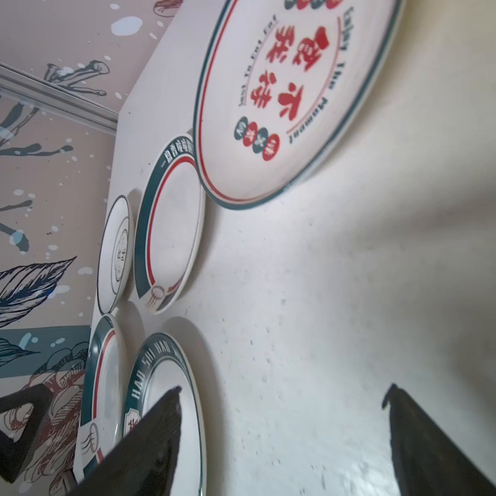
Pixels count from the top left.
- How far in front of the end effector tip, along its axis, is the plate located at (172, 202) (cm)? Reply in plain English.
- Moving straight along its axis, the tool tip reaches the level of the plate located at (172, 202) after 25.2 cm.
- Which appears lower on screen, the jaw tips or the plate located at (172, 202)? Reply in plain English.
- In the photo, the jaw tips appear lower than the plate located at (172, 202).
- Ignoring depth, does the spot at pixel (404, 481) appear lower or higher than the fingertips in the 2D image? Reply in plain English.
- The spot at pixel (404, 481) is lower in the 2D image.
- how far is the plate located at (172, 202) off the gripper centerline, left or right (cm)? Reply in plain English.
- The lateral shift required before the jaws line up with the plate located at (172, 202) is 12.9 cm to the left.
